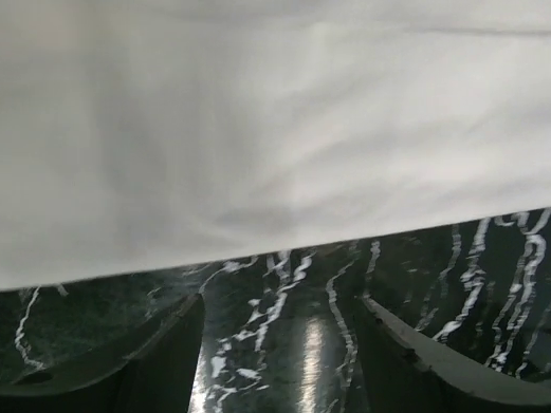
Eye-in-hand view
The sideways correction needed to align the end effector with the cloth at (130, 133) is six centimetres to the left.
